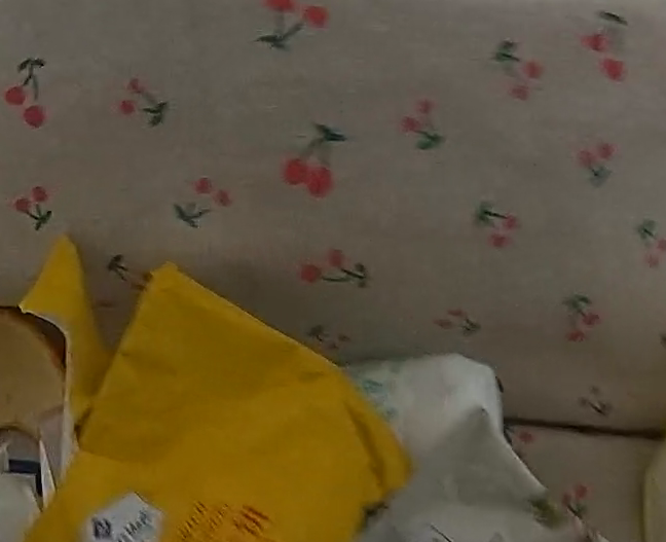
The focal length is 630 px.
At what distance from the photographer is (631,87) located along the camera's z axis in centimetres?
15.4

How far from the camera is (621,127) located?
0.157 meters

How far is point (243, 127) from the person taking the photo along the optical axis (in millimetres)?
152

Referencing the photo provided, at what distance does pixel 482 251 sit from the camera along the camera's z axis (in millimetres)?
167

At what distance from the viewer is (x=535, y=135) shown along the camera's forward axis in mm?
156

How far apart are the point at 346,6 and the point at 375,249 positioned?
0.062 m

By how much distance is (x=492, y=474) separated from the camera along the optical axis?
0.145 m

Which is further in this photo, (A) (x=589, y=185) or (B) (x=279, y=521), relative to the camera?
(A) (x=589, y=185)

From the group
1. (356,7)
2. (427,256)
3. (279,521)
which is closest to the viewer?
(279,521)

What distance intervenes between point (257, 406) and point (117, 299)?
7.3cm

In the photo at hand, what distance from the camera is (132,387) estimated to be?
0.127m

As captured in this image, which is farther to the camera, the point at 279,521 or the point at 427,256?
the point at 427,256

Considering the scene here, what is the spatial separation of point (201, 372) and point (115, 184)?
60mm

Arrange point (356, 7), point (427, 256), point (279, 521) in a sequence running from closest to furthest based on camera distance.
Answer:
point (279, 521) < point (356, 7) < point (427, 256)

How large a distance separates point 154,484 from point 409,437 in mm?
68

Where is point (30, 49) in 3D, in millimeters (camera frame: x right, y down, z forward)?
(-73, -62, 146)

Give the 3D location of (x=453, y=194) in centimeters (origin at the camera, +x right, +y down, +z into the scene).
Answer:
(3.1, -2.0, 15.9)

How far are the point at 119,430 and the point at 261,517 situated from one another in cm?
3.5

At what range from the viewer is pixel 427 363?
0.571 feet

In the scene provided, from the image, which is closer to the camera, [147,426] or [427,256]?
[147,426]

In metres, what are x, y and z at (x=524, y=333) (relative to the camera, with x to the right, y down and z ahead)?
(0.057, 0.016, 0.182)

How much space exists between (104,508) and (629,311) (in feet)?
0.513

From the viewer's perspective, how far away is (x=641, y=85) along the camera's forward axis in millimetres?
154
